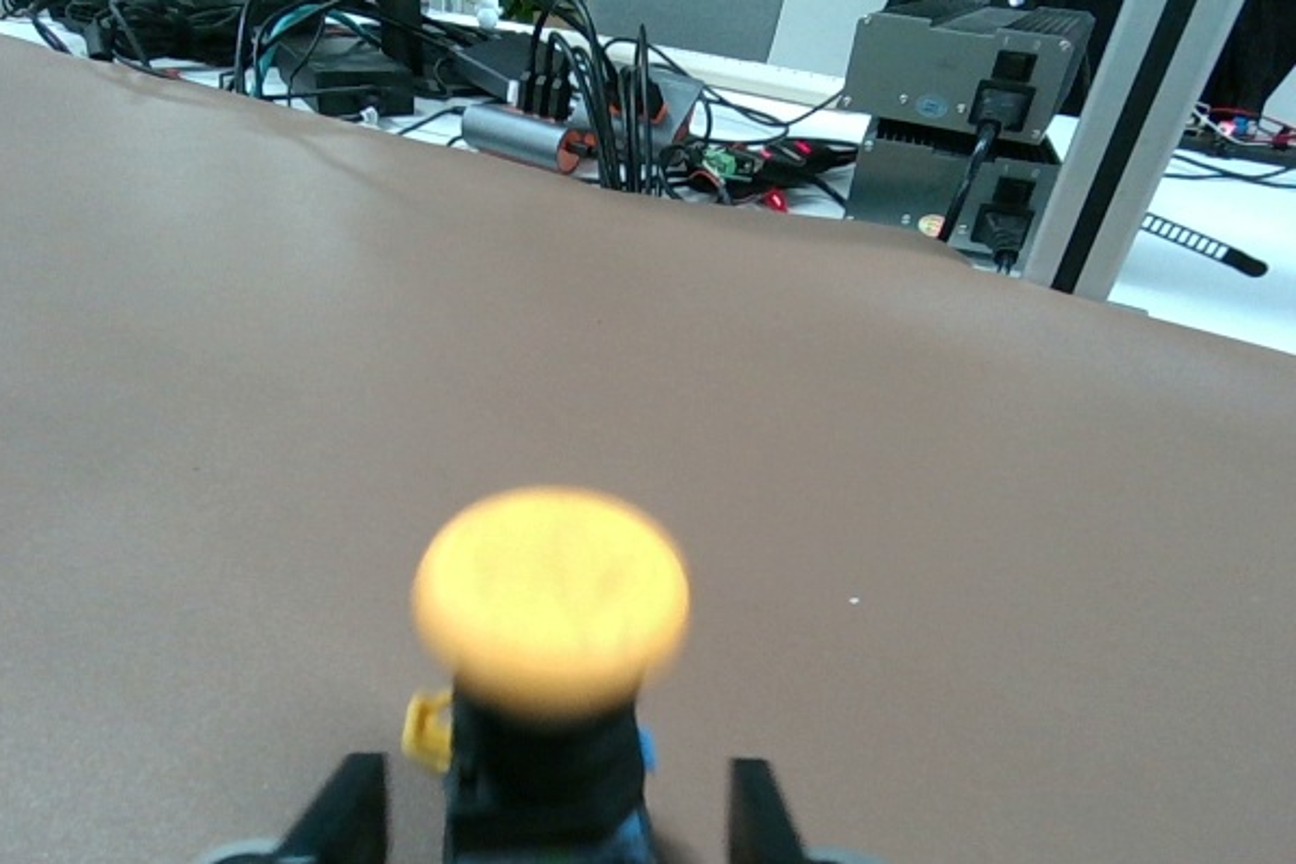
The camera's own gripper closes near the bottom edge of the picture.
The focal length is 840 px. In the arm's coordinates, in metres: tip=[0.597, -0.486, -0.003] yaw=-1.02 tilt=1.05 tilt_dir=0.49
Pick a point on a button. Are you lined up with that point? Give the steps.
Button: at (553, 635)
Going straight down, the gripper lands at: (556, 828)
Gap right in the image ≈ -0.003 m
Gap up in the image ≈ -0.019 m, ignoring height (the point only appears above the landing spot because of the viewpoint)
Image right, in the arm's axes = (cos(yaw), sin(yaw)) = (cos(-1.02), sin(-1.02)) = (0.523, -0.852)
Image up, in the arm's axes = (-sin(yaw), cos(yaw)) = (0.852, 0.523)
Move = gap right * image right + gap up * image up = -0.003 * (0.523, -0.852) + (-0.019) * (0.852, 0.523) = (-0.018, -0.007) m
Goal = tip + move = (0.597, -0.486) + (-0.018, -0.007) = (0.579, -0.493) m
Distance to move = sqrt((-0.018)^2 + (-0.007)^2) = 0.019 m
Lined up (within 0.02 m)? 0.019 < 0.02, so yes
